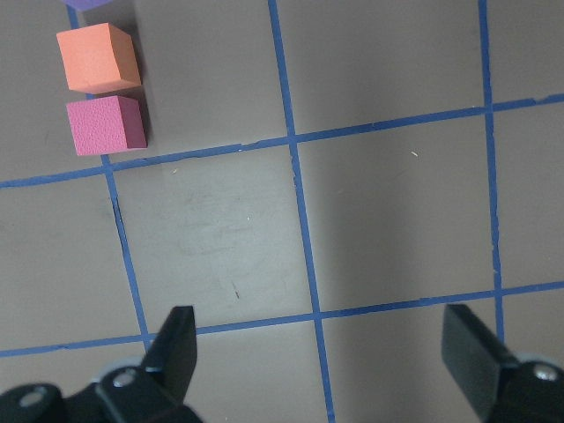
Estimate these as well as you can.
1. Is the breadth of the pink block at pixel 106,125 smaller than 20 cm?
Yes
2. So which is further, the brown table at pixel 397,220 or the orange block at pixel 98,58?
The brown table
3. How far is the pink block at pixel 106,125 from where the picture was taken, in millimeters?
Approx. 460 mm
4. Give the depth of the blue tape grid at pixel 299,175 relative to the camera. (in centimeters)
Approx. 52.1 cm
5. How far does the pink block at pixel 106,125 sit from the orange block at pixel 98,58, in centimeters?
Approx. 7.2 cm
